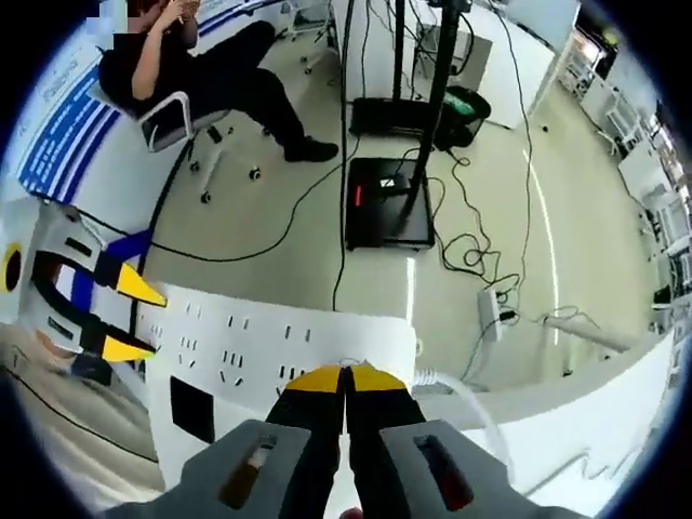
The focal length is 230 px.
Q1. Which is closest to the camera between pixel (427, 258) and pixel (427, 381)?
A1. Pixel (427, 381).

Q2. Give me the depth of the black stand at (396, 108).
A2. 1056 mm.

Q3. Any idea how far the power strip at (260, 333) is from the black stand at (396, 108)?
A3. 1351 mm.

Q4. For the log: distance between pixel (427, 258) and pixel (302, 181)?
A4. 686 mm.

